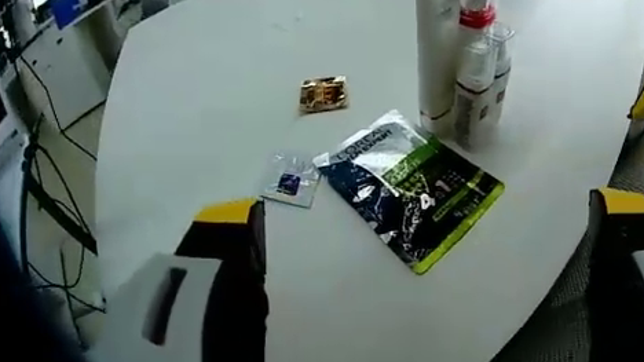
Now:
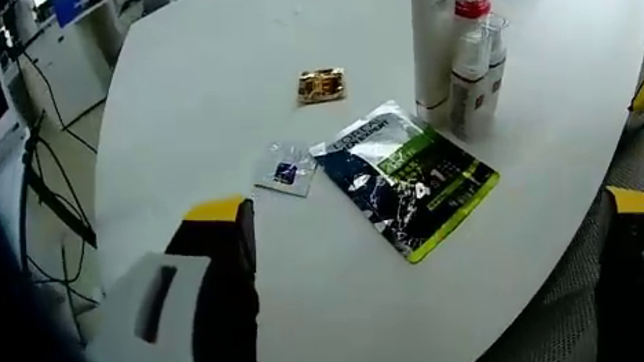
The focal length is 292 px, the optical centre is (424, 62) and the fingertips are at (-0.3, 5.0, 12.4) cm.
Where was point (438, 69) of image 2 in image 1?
[442, 79]
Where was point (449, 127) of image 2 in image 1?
[453, 137]
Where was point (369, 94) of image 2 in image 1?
[372, 102]
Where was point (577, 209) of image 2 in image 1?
[580, 219]
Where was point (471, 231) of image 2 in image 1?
[478, 239]
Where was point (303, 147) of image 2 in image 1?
[307, 158]
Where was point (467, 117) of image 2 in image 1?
[471, 128]
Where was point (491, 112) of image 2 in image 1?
[495, 122]
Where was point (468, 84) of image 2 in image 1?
[473, 95]
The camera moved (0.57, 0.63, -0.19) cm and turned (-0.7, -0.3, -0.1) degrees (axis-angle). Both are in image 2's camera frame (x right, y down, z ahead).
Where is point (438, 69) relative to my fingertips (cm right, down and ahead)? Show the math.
Same point in image 1: (442, 79)
Lens distortion: small
Corrected for the turn = (442, 79) rotated by (0.7, 0.3, 0.1) degrees = (443, 75)
Parallax in y = 75 - 69 = 6 px, too small to triangulate
Depth by eye: about 26.7 cm
Right of the camera = (x - centre x) * depth / focal length = (438 - 424) * 26.7 / 292 = 1.3 cm
Down from the camera = (y - centre y) * depth / focal length = (69 - 62) * 26.7 / 292 = 0.6 cm
Offset = (right, down, depth) - fingertips = (1.3, 0.6, 26.7) - (-0.3, 5.0, 12.4) = (1.6, -4.4, 14.3) cm
Would the fingertips close on that exact spot? no
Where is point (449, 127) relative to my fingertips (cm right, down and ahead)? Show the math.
Same point in image 1: (453, 137)
Lens distortion: small
Corrected for the turn = (453, 137) rotated by (0.7, 0.3, 0.1) degrees = (454, 133)
Parallax in y = 133 - 127 = 6 px, too small to triangulate
Depth by eye: about 30.6 cm
Right of the camera = (x - centre x) * depth / focal length = (449 - 424) * 30.6 / 292 = 2.6 cm
Down from the camera = (y - centre y) * depth / focal length = (127 - 62) * 30.6 / 292 = 6.8 cm
Offset = (right, down, depth) - fingertips = (2.6, 6.8, 30.6) - (-0.3, 5.0, 12.4) = (2.9, 1.8, 18.2) cm
Would the fingertips close on that exact spot? no
